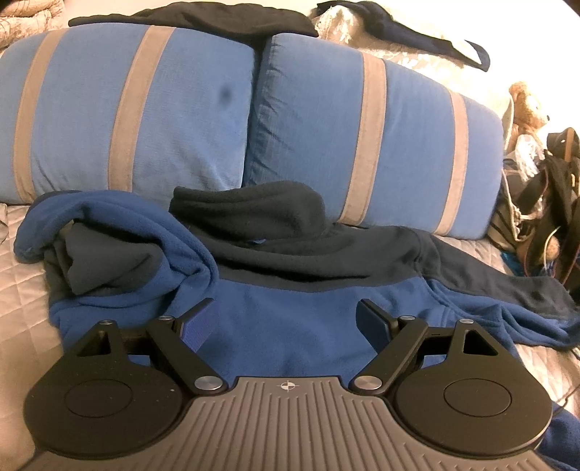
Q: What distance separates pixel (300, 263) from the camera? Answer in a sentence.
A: That's 29.3 centimetres.
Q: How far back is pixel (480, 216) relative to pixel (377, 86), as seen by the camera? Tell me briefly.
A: Roughly 11.9 centimetres.
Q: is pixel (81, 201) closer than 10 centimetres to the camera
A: no
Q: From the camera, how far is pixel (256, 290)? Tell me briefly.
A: 27.2 centimetres or so.
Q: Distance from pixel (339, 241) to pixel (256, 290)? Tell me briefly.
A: Best guess: 12.1 centimetres.
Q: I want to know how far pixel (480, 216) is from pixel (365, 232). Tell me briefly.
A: Close to 38.0 centimetres.
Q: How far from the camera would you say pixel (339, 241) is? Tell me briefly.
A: 32.6 centimetres from the camera.
